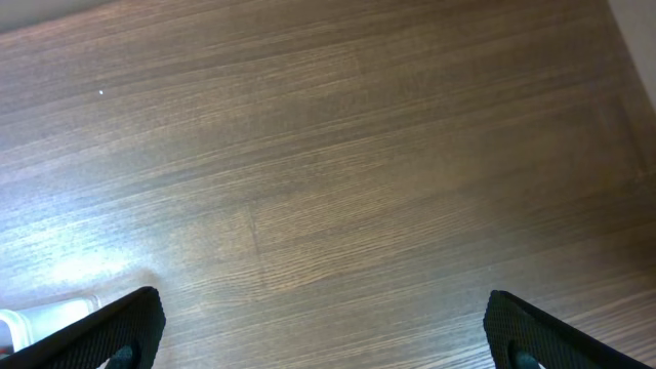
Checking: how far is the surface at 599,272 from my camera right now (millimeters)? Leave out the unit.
369

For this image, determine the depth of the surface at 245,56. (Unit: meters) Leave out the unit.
0.394

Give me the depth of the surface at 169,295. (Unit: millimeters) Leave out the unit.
362

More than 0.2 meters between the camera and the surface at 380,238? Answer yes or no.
yes

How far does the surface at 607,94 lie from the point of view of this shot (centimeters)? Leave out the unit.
39.3

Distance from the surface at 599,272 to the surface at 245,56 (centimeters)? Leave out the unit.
47.4

